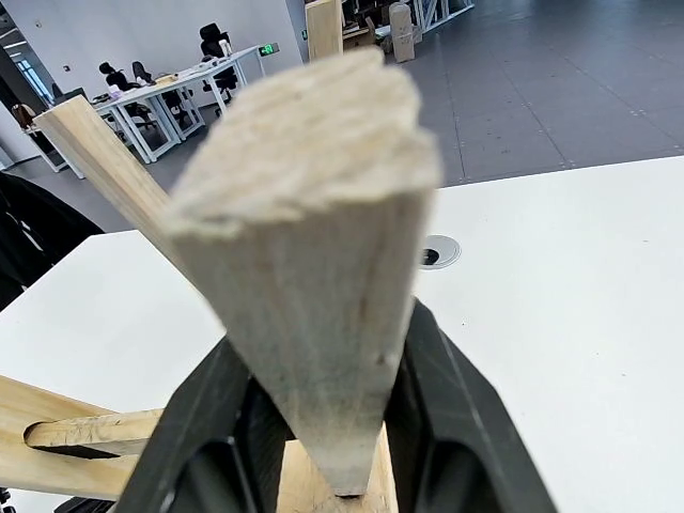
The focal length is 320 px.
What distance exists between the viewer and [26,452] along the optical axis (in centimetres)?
13.6

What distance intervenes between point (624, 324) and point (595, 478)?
0.126 meters

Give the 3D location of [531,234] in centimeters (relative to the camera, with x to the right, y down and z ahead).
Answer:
(20.8, -4.6, 34.9)

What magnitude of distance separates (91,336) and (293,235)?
0.505 metres

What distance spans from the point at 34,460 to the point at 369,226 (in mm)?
188

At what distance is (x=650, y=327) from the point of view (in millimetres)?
245

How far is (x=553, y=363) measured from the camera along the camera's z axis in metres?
0.245

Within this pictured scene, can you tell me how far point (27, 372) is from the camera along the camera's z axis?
40.6 centimetres

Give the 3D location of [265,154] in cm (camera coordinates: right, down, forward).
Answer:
(-1.0, -1.7, 4.5)

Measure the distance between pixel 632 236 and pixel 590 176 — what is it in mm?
113

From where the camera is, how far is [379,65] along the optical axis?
0.168 feet

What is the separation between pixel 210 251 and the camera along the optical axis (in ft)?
0.137

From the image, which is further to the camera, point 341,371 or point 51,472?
point 51,472

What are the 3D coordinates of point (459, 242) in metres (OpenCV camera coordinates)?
(0.138, -0.040, 0.370)

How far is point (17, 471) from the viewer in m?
0.131

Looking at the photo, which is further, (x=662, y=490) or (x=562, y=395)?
(x=562, y=395)

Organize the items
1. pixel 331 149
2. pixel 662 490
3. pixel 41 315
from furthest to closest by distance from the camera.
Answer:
pixel 41 315 > pixel 662 490 > pixel 331 149

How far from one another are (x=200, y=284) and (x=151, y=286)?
0.498 metres

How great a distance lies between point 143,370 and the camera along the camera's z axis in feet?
1.165

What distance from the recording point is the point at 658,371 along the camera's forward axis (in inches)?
8.74

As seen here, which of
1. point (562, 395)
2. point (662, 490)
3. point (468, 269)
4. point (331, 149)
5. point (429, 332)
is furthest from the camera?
point (468, 269)

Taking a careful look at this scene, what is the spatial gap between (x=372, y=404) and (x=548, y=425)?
215 millimetres

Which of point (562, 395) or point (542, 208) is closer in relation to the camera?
point (562, 395)
